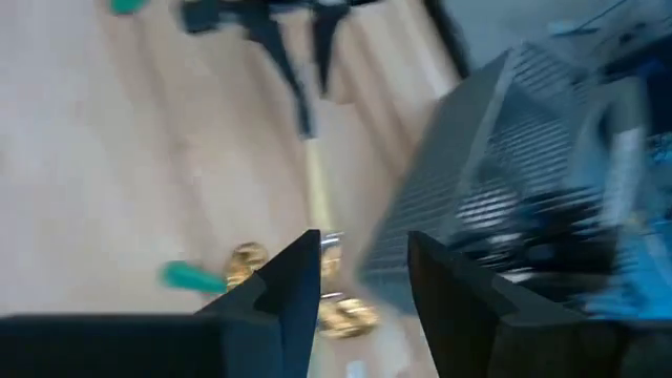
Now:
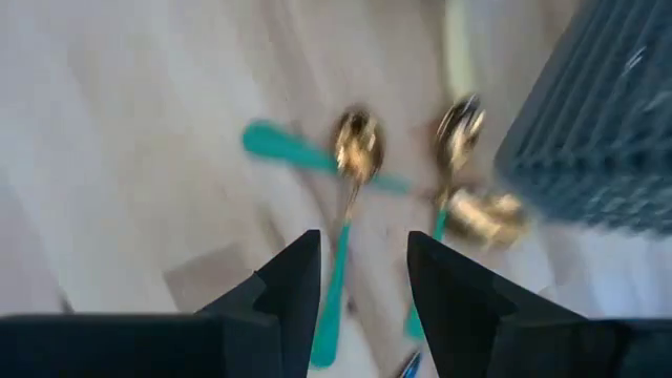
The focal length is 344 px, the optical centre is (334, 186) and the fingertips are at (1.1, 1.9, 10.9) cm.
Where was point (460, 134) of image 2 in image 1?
[327, 258]
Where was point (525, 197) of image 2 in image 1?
[379, 298]
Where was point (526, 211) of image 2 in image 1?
[379, 310]
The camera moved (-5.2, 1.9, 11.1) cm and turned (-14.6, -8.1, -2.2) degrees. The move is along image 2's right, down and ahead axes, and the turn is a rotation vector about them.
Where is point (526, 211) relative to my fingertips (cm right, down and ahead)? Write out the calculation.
Same point in image 1: (379, 310)
Lens distortion: small
Corrected for the turn = (379, 310) rotated by (14.6, 8.1, 2.2) degrees = (423, 222)
Shift in x = 423 − 526 = -103 px
Pixels from centre = 423 − 334 = 89 px
Depth = (focal length × move right − pixels from centre × move ahead) ÷ shift = (344 × (-5.2) − 89 × 11.1) ÷ (-103) = (-1788.8 − 987.9) ÷ (-103) = -2776.7 ÷ (-103) = 27.0 cm
Right of the camera = (x − centre x) × depth ÷ focal length = (526 − 334) × 27.0 ÷ 344 = 15.1 cm
Down from the camera = (y − centre y) × depth ÷ focal length = (211 − 186) × 27.0 ÷ 344 = 2.0 cm
Offset = (right, down, depth) − fingertips = (15.1, 2.0, 27.0) − (1.1, 1.9, 10.9) = (14.0, 0.1, 16.1) cm
Between the fingers? no
